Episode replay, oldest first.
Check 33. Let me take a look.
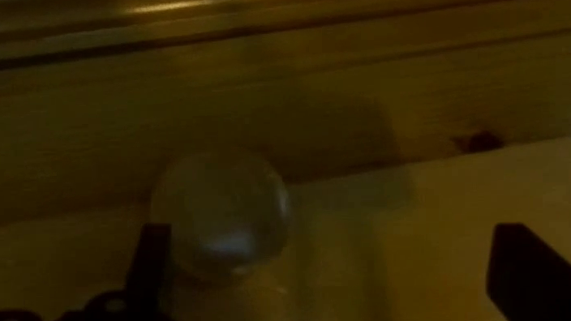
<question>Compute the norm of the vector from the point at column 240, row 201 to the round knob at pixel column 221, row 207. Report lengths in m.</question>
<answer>0.006 m</answer>
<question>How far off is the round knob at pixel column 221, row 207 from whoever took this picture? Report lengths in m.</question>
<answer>0.182 m</answer>
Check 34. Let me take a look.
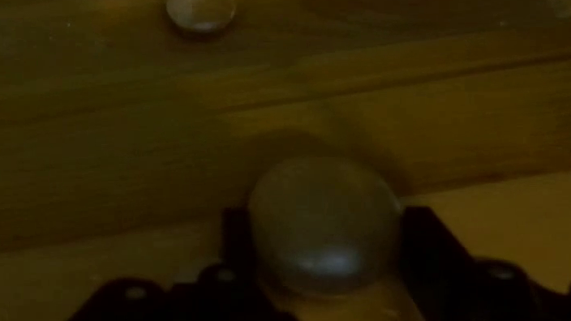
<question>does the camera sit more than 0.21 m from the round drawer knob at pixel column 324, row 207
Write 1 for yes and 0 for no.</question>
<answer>0</answer>
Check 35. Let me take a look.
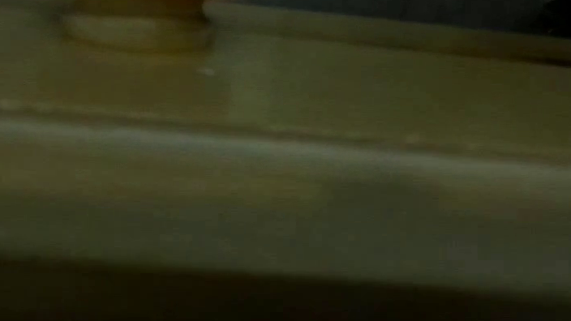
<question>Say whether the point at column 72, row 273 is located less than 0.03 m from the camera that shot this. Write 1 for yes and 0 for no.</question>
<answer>0</answer>
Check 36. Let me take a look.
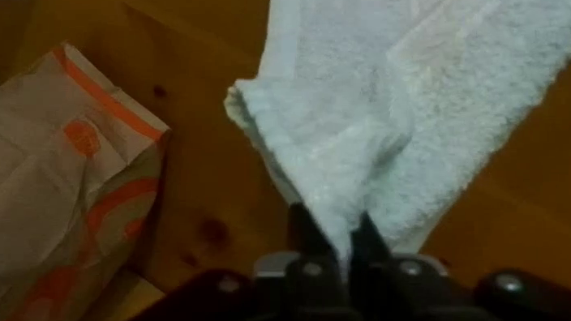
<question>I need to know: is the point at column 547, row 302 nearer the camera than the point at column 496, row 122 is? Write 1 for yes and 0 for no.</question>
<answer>1</answer>
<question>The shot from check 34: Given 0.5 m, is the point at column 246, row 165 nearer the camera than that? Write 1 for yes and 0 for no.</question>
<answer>1</answer>
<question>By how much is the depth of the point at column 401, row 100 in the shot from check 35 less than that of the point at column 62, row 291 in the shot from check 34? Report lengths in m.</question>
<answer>0.042 m</answer>
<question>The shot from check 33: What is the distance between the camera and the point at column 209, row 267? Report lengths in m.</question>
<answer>0.177 m</answer>
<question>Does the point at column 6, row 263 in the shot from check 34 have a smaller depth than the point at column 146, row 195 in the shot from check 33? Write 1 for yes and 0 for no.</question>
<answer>1</answer>
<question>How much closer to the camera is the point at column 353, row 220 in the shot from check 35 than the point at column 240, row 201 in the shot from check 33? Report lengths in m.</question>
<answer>0.103 m</answer>
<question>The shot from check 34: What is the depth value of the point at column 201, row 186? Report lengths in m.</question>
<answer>0.182 m</answer>
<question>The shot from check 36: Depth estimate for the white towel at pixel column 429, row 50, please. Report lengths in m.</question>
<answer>0.183 m</answer>
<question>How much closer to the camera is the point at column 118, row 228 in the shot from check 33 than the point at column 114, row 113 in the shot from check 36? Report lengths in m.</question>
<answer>0.189 m</answer>
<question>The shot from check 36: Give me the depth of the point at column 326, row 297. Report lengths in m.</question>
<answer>0.118 m</answer>
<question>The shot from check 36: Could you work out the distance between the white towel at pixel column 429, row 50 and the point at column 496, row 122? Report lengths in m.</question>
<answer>0.029 m</answer>
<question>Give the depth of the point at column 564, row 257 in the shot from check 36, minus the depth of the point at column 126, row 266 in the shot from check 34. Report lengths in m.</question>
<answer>0.154 m</answer>
